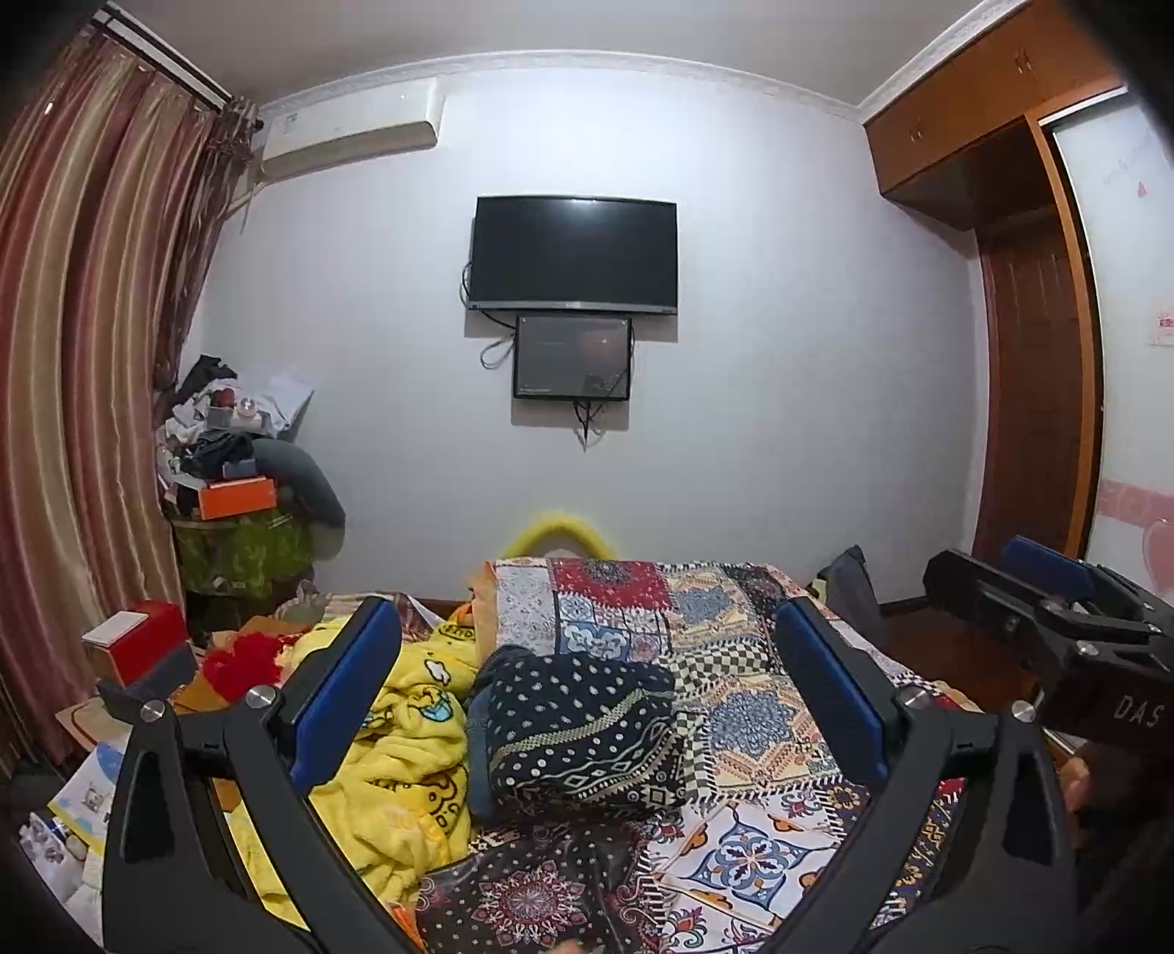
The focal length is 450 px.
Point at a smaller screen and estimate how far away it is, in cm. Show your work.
Position in the image: (573, 358)
Opposite edges: (512, 356), (632, 361)
Size in the image = √((632 − 512)² + (361 − 356)²) = 120 px
Real size ≈ 39.8 cm
Distance = focal length × real size ÷ size in the image = 450 × 39.8 ÷ 120 = 149.2 cm
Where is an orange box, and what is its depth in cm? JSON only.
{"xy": [235, 500], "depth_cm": 105.8}
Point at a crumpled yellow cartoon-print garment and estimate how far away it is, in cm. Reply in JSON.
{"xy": [397, 756], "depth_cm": 38.2}
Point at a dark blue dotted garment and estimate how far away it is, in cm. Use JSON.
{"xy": [580, 731], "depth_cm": 42.1}
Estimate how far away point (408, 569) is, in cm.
160.7
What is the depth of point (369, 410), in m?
1.513
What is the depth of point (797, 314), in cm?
154.8
